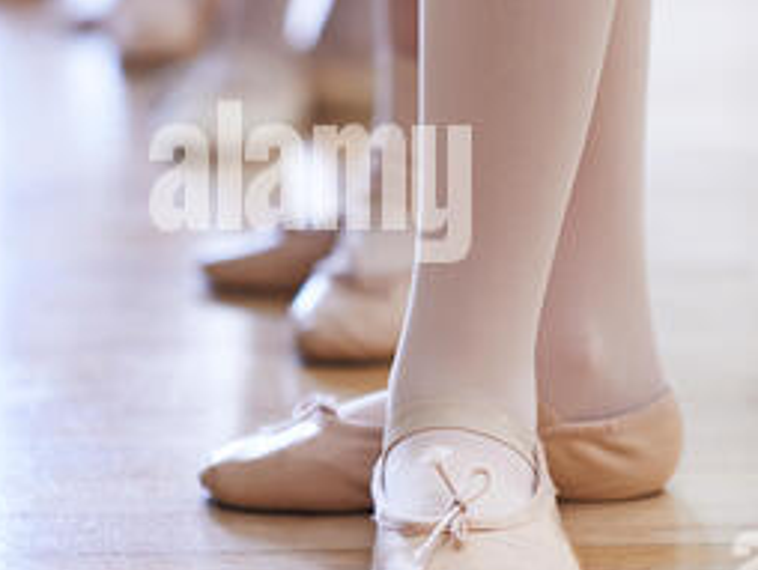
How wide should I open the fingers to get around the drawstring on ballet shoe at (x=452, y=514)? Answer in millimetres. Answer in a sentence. The drawstring on ballet shoe at (x=452, y=514) measures 38 millimeters across.
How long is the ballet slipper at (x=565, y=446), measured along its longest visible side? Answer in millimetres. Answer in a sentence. Measured along its longest side, the ballet slipper at (x=565, y=446) is about 189 millimeters.
